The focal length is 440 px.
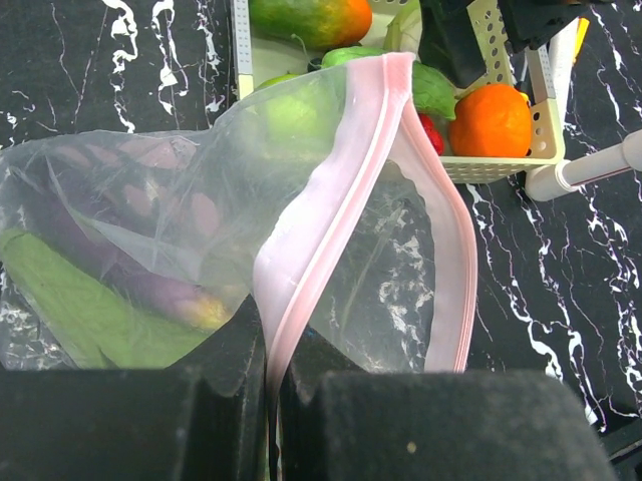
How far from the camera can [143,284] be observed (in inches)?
11.81

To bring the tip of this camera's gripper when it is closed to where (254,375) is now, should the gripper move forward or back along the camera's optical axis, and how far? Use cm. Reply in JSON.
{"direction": "back", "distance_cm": 7.0}

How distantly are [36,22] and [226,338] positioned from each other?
397 millimetres

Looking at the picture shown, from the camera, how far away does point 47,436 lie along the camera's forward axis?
0.03 meters

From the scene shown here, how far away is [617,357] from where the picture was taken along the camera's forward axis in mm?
496

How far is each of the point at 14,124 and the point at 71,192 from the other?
85mm

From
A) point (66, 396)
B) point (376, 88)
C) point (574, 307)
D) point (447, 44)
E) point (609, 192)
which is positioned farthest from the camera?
point (609, 192)

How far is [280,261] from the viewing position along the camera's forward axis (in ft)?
0.32

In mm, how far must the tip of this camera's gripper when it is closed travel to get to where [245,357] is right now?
64

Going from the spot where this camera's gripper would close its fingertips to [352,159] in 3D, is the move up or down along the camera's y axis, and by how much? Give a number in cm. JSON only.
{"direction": "up", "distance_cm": 3.7}

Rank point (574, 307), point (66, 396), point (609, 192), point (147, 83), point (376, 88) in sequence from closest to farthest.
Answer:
point (66, 396) → point (376, 88) → point (147, 83) → point (574, 307) → point (609, 192)

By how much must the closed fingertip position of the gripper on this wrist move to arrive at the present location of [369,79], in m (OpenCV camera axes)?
(0.028, -0.055, -0.049)

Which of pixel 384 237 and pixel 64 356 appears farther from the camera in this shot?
pixel 384 237

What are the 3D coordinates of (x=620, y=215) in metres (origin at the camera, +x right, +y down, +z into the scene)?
(0.348, -0.029, 0.539)

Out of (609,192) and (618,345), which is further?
(609,192)

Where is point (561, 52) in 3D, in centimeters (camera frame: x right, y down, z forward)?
(27.4, -21.6, 52.4)

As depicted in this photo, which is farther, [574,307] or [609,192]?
[609,192]

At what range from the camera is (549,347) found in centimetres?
46.7

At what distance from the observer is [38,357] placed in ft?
0.99

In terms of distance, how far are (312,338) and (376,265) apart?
1.052 feet

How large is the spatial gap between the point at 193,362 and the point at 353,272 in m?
0.33

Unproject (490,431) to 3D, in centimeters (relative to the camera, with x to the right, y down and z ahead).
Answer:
(1.2, 1.4, 3.2)

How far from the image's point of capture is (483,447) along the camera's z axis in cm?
3.1

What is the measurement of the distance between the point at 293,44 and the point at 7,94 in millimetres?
257

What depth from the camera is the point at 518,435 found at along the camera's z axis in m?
0.03

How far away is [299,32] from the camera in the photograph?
392 mm
